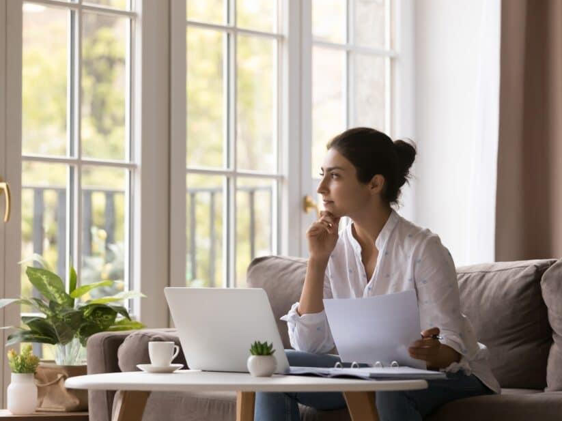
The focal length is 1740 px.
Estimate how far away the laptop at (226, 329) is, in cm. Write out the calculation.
Endpoints: (164, 288), (288, 367)
True span ≈ 29.8 cm
Span in the image = √((288 - 164)² + (367 - 288)²) = 147 px
Depth = focal length · true span / span in the image = 1740 · 29.8 / 147 = 352.7 cm
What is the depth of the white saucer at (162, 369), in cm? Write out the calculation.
Endpoints: (136, 367), (183, 367)
True span ≈ 9.6 cm
Span in the image = 183 - 136 = 47 px
Depth = focal length · true span / span in the image = 1740 · 9.6 / 47 = 355.4 cm
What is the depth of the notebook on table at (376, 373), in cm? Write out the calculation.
Endpoints: (286, 373), (445, 374)
True span ≈ 29.9 cm
Span in the image = √((445 - 286)² + (374 - 373)²) = 159 px
Depth = focal length · true span / span in the image = 1740 · 29.9 / 159 = 327.2 cm
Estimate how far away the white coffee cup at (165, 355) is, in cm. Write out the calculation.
Endpoints: (148, 353), (178, 353)
True span ≈ 6.2 cm
Span in the image = 178 - 148 = 30 px
Depth = focal length · true span / span in the image = 1740 · 6.2 / 30 = 359.6 cm
